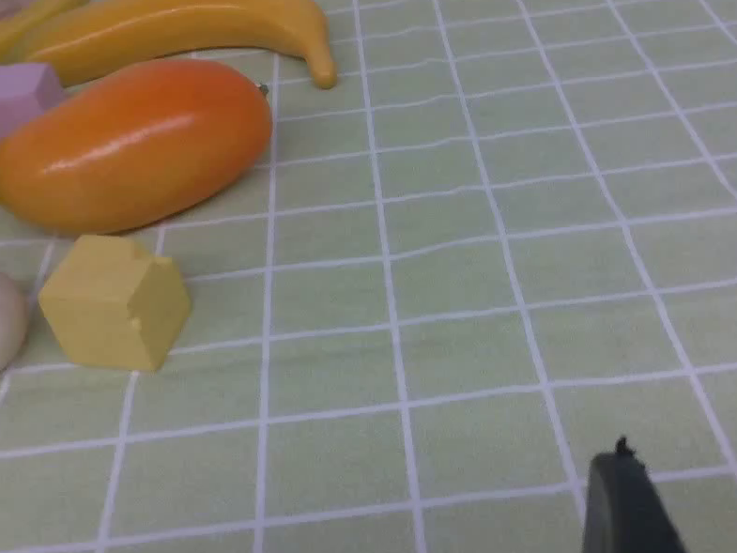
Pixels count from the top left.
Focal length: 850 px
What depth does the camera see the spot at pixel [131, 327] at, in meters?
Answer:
Estimated at 0.286 meters.
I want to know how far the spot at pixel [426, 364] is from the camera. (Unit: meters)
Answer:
It's about 0.290 meters away.
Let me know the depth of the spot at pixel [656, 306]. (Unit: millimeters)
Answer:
298 millimeters.
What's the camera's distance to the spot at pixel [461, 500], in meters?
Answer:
Close to 0.248 meters.
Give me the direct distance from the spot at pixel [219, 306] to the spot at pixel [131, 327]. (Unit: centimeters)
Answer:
Best guess: 4.4 centimeters.
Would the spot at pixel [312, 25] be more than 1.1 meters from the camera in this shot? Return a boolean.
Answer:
False
